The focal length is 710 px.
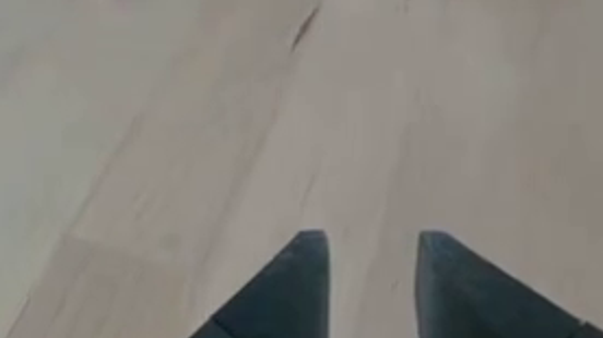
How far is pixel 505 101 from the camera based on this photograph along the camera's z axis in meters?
0.29

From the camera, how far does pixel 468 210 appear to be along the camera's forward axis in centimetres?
25.2

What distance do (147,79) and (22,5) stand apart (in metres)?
0.06

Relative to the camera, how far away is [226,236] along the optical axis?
0.757 ft

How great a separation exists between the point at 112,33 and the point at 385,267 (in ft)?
0.46

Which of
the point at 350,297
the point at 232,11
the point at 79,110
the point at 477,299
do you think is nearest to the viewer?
the point at 477,299

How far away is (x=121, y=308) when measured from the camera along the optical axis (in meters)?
0.21

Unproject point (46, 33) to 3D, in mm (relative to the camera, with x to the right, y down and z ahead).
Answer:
(-97, -52, 271)

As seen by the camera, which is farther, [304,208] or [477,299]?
[304,208]

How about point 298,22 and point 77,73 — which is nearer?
point 77,73

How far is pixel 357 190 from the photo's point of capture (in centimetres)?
24.9

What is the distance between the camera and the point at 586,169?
0.890 feet

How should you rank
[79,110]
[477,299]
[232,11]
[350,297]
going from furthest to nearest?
[232,11]
[79,110]
[350,297]
[477,299]

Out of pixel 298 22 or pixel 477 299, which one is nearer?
pixel 477 299

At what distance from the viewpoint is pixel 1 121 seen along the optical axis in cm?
24.4

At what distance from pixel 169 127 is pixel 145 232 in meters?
0.04

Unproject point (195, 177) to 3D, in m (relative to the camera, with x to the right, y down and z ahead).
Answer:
(-0.036, 0.003, 0.242)

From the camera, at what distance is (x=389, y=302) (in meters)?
0.23

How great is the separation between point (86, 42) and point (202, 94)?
0.165ft

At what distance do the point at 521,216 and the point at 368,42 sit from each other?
9.5cm

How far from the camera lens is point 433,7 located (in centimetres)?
31.4

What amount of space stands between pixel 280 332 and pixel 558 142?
9.01 inches

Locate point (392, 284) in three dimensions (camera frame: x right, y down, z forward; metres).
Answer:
(0.029, 0.037, 0.230)
